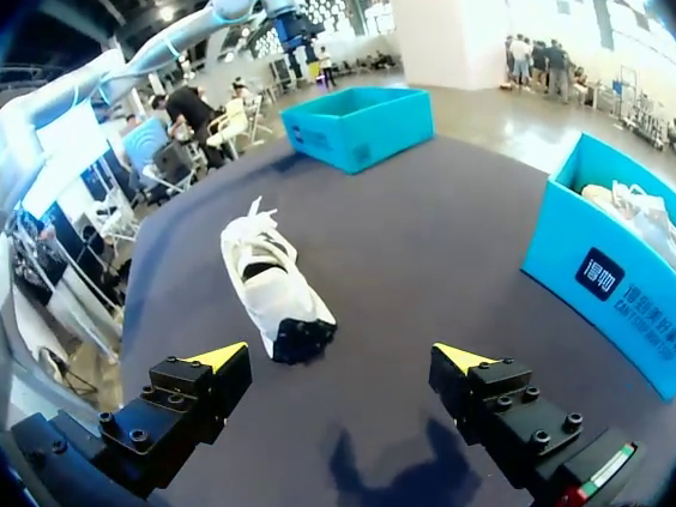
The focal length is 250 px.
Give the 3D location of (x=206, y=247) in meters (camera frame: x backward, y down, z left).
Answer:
(-0.506, -0.014, 0.291)

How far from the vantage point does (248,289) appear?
215 mm

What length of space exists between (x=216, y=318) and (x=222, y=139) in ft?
8.938

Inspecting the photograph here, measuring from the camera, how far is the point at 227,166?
2.934 ft

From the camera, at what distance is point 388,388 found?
0.763 feet

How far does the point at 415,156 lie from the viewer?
0.564 metres

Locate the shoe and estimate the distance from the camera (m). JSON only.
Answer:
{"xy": [266, 276], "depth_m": 0.216}

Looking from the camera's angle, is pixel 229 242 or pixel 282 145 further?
pixel 282 145

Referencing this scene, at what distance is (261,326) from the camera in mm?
244

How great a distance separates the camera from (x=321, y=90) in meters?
5.353

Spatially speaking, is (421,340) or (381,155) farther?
(381,155)

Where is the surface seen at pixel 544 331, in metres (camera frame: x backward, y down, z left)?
(-0.215, 0.092, -0.246)

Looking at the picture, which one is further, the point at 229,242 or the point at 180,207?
the point at 180,207

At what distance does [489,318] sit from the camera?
0.832ft

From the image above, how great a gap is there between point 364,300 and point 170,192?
282.1cm

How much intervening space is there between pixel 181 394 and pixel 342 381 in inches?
8.53

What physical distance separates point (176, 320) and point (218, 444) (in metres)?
0.238

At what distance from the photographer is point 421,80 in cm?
448.7
